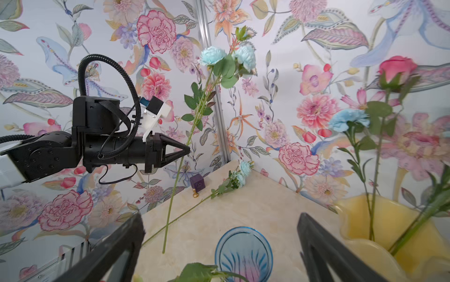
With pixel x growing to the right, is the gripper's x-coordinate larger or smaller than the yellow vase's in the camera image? smaller
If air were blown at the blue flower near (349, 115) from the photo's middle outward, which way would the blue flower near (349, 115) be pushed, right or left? right
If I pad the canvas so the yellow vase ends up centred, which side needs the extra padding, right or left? right
